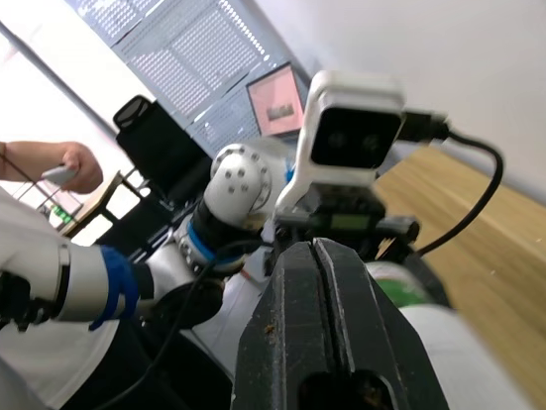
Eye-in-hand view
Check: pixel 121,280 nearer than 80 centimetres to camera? yes
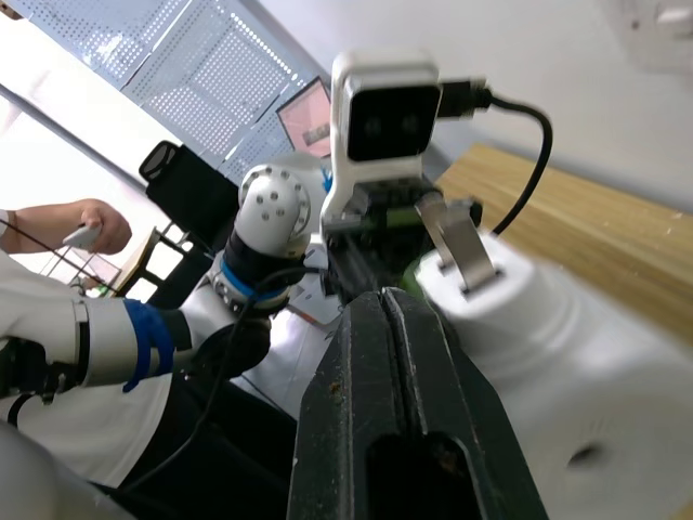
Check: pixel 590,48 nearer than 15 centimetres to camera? no
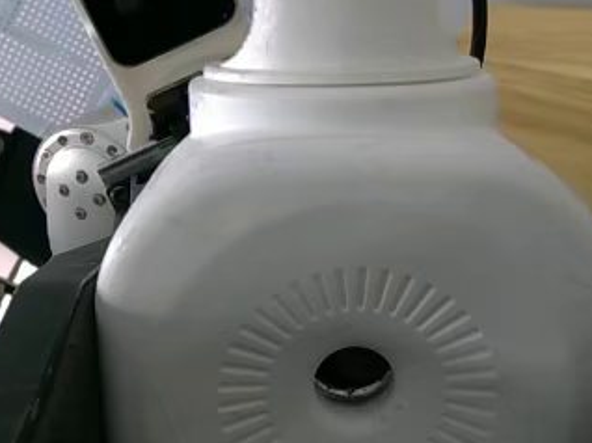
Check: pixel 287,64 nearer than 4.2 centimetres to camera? no
